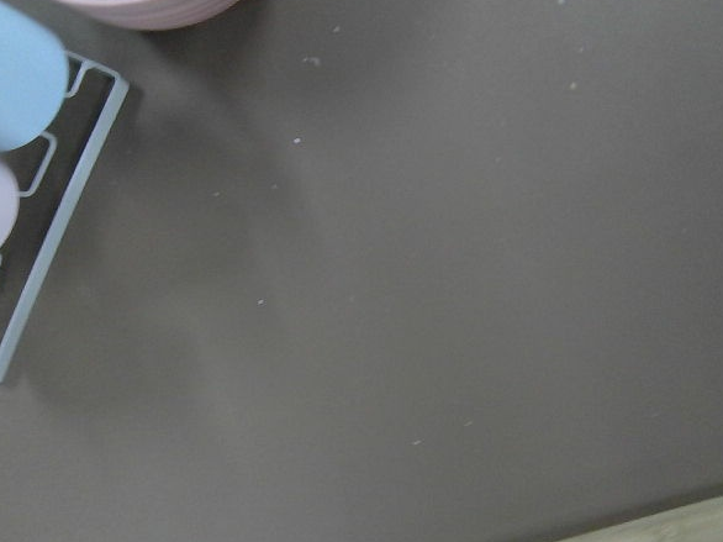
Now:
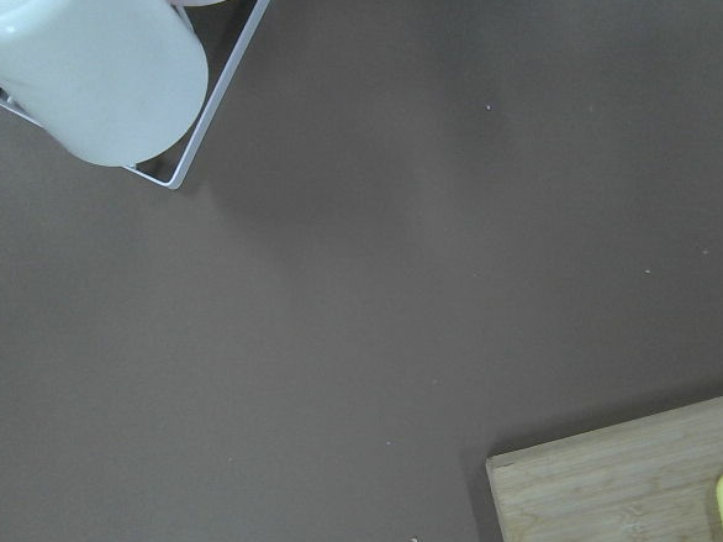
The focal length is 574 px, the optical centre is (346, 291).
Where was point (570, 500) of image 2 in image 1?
out of view
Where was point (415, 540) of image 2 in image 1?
out of view
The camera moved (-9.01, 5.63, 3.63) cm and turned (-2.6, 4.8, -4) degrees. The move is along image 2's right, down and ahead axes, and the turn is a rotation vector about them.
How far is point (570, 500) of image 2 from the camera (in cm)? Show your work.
Same point in image 1: out of view, so can't triangulate
Estimated depth: about 32.3 cm
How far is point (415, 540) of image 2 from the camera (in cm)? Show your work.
Same point in image 1: out of view, so can't triangulate
Estimated depth: about 34.1 cm
